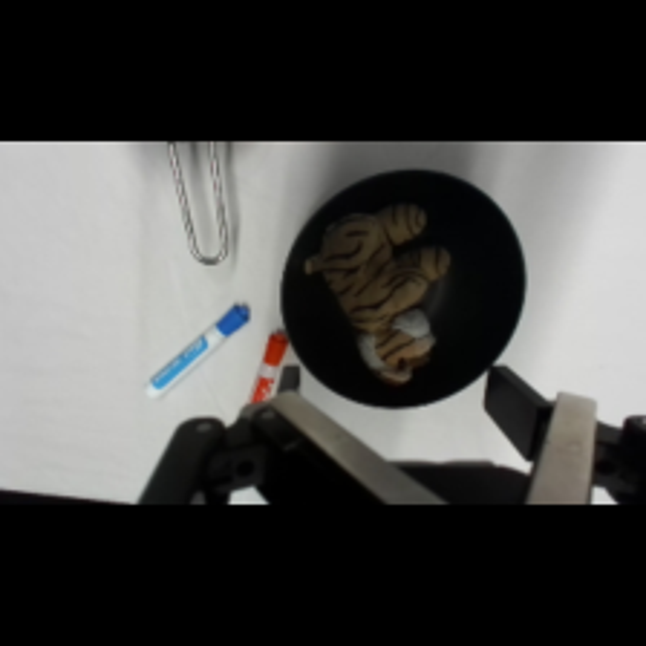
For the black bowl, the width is 17.7 centimetres.
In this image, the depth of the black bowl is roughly 29.2 centimetres.
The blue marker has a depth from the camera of 31.3 centimetres.
